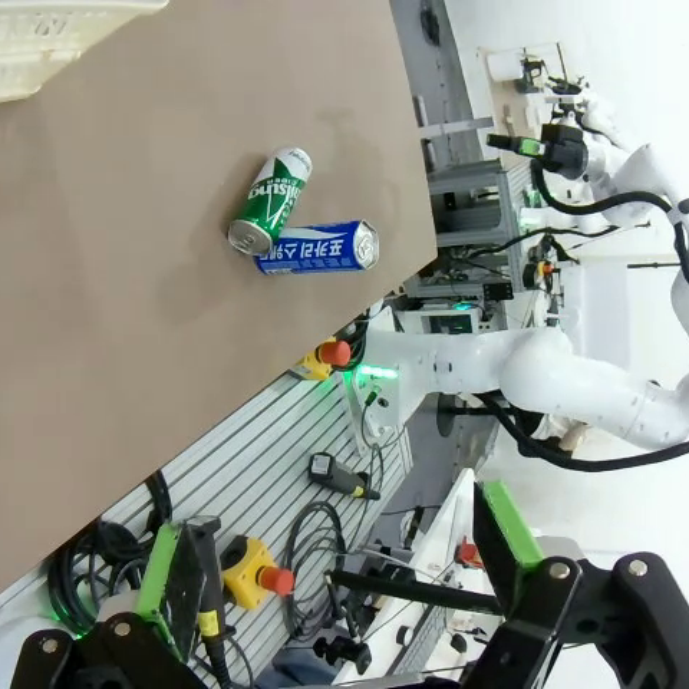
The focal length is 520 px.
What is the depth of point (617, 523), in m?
2.929
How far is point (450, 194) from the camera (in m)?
2.753
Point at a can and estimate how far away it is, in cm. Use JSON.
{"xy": [253, 233], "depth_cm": 51.4}
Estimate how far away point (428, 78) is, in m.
3.176
